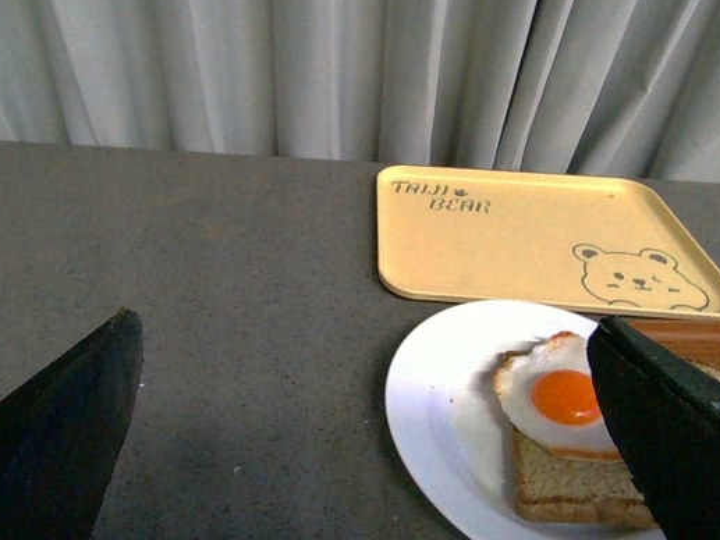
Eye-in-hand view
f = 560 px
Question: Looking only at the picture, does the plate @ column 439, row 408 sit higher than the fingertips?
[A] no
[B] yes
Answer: A

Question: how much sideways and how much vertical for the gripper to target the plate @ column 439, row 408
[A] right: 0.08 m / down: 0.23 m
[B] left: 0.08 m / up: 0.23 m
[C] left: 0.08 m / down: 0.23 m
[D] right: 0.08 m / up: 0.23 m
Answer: A

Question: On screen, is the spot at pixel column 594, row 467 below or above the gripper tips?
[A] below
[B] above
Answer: A

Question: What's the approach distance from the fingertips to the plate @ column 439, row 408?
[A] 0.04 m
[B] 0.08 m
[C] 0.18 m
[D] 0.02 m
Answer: C

